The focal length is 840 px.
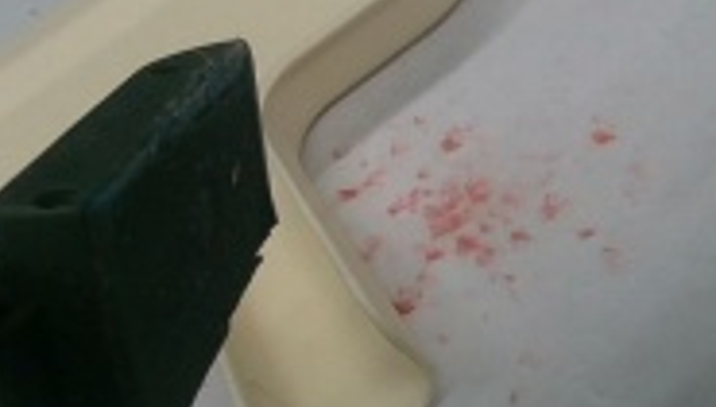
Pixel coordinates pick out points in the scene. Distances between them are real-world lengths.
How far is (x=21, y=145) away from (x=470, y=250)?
133 mm

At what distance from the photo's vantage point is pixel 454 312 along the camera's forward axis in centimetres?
15.7

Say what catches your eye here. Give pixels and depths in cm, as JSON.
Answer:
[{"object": "dustpan handle", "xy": [315, 381], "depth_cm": 16.1}]

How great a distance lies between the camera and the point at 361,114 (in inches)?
7.53

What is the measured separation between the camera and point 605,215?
0.499ft

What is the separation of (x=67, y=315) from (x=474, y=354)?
0.087 meters

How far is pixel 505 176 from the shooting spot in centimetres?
16.6

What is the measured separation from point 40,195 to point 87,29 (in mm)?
187

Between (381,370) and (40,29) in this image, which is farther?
(40,29)

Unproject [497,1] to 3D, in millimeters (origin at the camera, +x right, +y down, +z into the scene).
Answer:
(32, -47, 190)

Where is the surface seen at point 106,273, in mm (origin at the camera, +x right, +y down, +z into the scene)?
(-21, 6, 77)

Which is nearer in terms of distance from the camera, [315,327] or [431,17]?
[315,327]

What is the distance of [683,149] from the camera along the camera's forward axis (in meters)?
0.151

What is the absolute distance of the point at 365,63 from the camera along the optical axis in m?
0.190

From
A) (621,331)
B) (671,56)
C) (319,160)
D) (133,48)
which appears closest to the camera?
(621,331)

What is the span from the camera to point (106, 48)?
0.802 feet

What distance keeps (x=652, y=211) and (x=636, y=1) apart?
52 mm

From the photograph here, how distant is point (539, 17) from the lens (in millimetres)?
182
